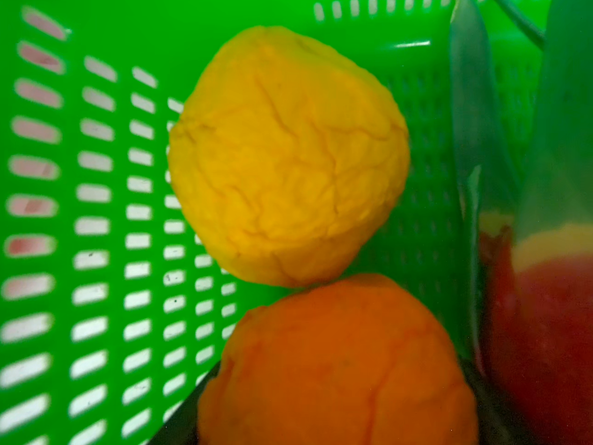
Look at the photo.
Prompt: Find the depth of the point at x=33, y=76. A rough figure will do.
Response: 7 centimeters

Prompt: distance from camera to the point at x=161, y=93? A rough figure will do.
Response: 10 centimeters

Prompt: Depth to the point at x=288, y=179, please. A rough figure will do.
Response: 7 centimeters

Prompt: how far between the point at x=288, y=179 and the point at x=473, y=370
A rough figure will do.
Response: 6 centimeters

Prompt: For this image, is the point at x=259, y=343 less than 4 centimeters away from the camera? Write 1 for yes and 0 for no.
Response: 0

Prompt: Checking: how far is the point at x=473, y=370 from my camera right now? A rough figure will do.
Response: 8 centimeters

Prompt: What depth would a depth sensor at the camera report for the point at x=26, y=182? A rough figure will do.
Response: 7 centimeters

